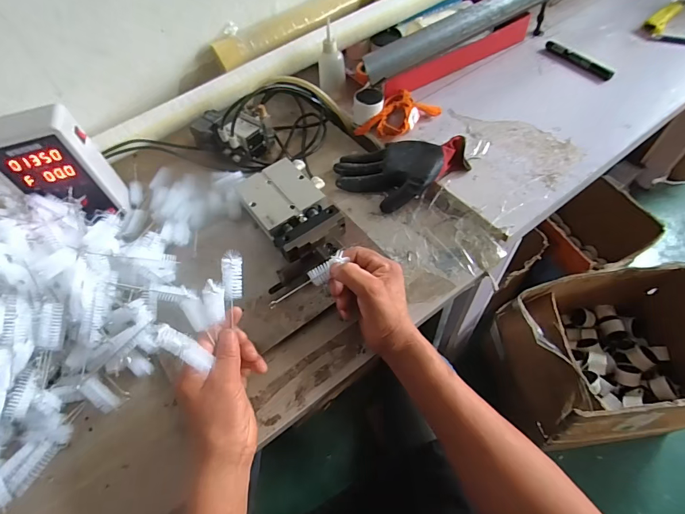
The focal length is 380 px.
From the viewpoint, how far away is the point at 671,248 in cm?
136.9

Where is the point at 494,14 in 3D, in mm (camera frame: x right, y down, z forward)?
(285, -456, 715)

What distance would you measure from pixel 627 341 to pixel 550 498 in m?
0.94

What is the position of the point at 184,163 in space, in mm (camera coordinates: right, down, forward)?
(-307, -181, 738)

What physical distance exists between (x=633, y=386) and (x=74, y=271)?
1.21m

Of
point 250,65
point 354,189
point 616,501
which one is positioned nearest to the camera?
point 354,189

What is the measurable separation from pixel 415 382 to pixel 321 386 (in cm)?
11.2

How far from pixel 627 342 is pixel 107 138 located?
51.60 inches

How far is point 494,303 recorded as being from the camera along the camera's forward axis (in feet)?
3.49

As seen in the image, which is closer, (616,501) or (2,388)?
(2,388)

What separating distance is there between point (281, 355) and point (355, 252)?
15.9cm

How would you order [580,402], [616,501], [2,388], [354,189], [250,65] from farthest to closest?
[616,501] → [580,402] → [250,65] → [354,189] → [2,388]

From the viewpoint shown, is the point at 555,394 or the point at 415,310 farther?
the point at 555,394

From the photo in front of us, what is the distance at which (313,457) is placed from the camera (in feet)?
3.36

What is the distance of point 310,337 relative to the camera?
0.48m

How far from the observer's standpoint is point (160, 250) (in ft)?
1.76

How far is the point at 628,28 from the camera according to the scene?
0.81m

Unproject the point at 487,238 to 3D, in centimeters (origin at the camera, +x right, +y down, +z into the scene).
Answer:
(20.2, -2.6, 53.0)

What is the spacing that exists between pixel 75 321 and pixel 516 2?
0.91m

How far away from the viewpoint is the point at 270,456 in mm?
1027

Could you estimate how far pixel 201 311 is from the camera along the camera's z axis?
14.93 inches

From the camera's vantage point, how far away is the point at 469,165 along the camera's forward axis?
598mm
